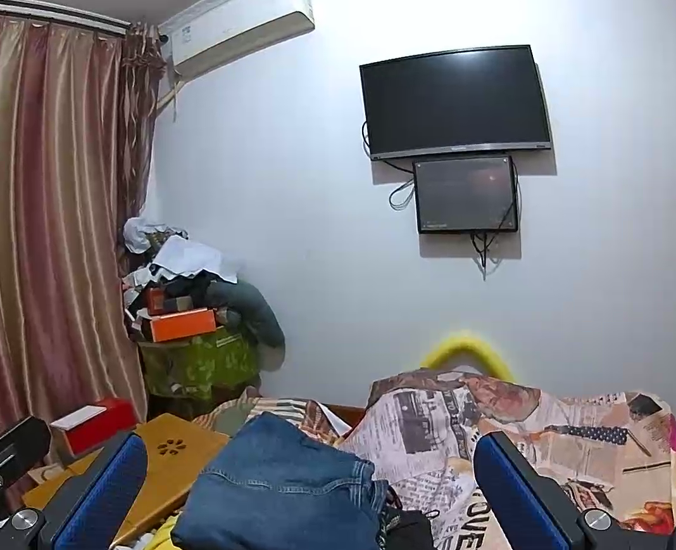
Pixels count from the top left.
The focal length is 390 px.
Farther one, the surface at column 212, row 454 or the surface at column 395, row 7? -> The surface at column 395, row 7
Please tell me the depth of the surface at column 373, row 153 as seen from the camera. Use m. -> Approx. 1.50m
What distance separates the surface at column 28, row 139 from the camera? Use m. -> Approx. 1.25m
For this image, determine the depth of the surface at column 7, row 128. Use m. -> Approx. 1.14m
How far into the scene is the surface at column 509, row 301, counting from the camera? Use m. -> Approx. 1.42m
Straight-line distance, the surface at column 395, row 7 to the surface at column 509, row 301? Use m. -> Approx. 1.34m
